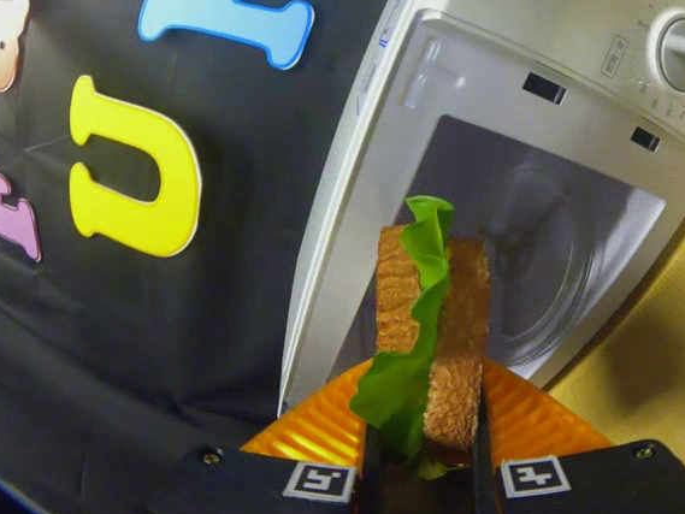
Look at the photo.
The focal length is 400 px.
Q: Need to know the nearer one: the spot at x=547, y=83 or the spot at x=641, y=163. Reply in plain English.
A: The nearer one is the spot at x=547, y=83.
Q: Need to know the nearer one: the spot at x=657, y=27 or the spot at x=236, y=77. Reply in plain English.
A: The nearer one is the spot at x=657, y=27.
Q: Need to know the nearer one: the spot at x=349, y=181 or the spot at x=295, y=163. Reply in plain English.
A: The nearer one is the spot at x=349, y=181.
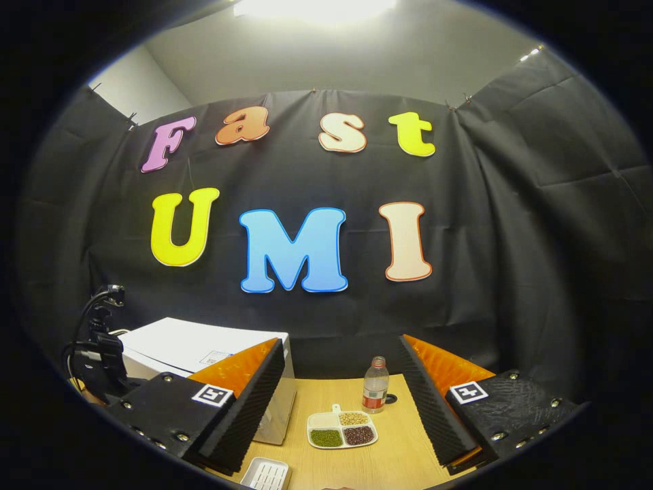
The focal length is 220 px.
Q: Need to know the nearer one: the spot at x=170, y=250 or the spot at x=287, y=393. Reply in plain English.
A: The nearer one is the spot at x=287, y=393.
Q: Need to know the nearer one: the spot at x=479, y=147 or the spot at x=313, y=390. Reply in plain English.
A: The nearer one is the spot at x=313, y=390.
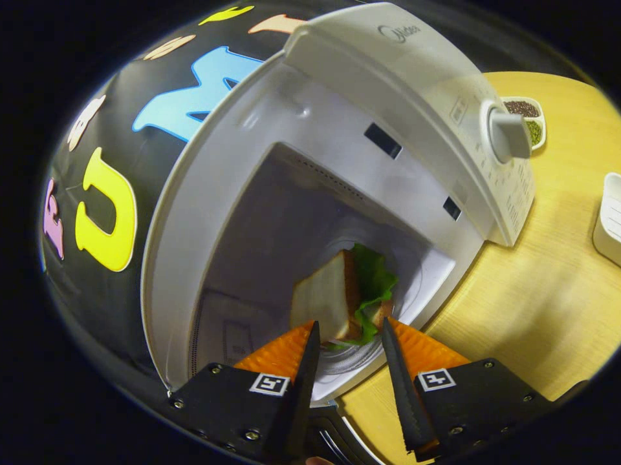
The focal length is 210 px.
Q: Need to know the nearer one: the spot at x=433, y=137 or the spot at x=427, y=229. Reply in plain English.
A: The nearer one is the spot at x=433, y=137.
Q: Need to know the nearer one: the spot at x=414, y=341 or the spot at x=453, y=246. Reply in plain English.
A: The nearer one is the spot at x=414, y=341.
